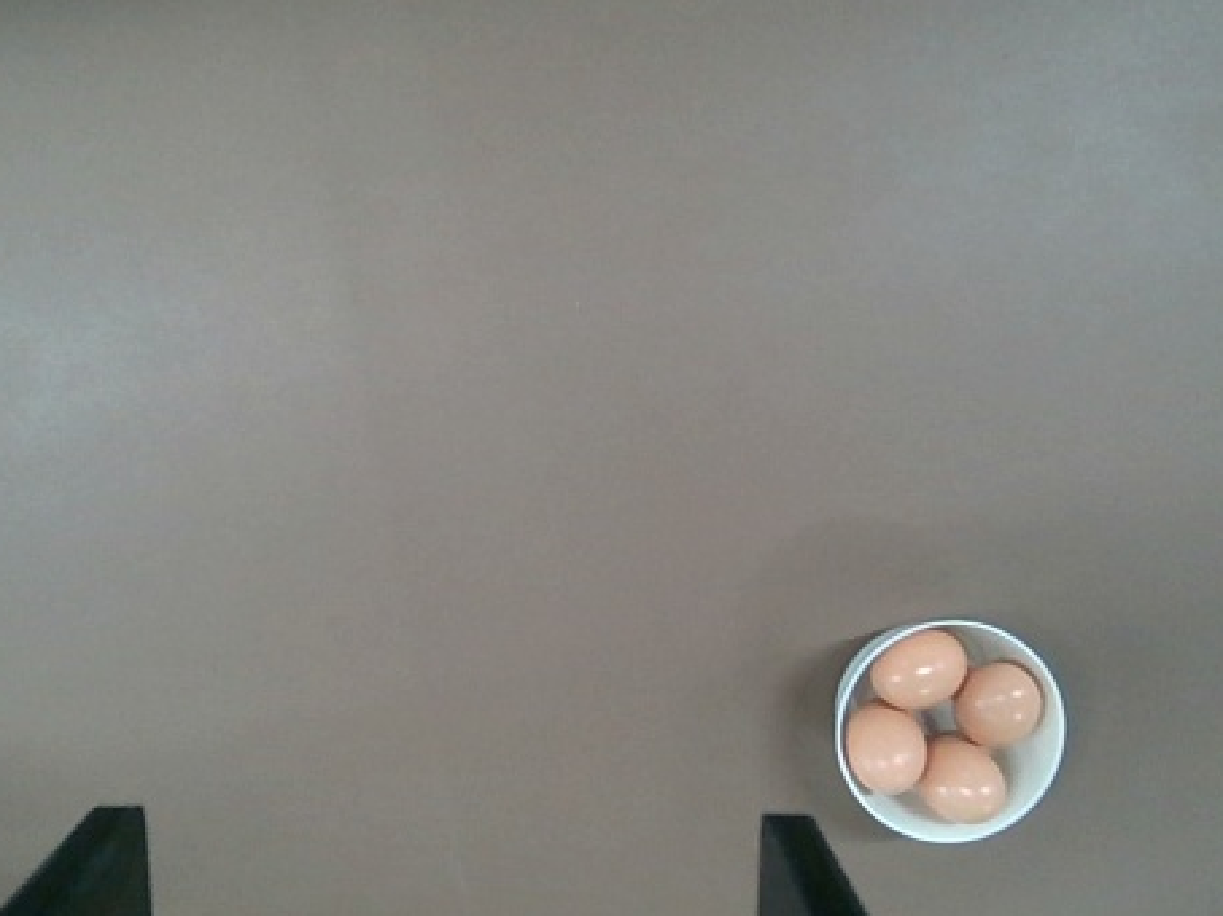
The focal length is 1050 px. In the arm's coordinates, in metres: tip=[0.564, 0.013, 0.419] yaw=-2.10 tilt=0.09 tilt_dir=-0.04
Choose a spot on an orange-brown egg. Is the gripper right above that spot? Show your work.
Orange-brown egg: at (917, 674)
Where the gripper would land: (536, 534)
Gap right in the picture ≈ 0.197 m
Gap up in the picture ≈ -0.070 m
Picture right, in the arm's axes = (cos(yaw), sin(yaw)) = (cos(-2.10), sin(-2.10)) = (-0.505, -0.863)
Picture up, in the arm's axes = (-sin(yaw), cos(yaw)) = (0.863, -0.505)
Move = gap right × picture right + gap up × picture up = 0.197 × (-0.505, -0.863) + (-0.070) × (0.863, -0.505) = (-0.160, -0.135) m
Goal = tip + move = (0.564, 0.013) + (-0.160, -0.135) = (0.404, -0.122) m
Length of the move = √((-0.160)² + (-0.135)²) = 0.209 m
Lined up (within 0.02 m)? 0.209 ≥ 0.02, so no
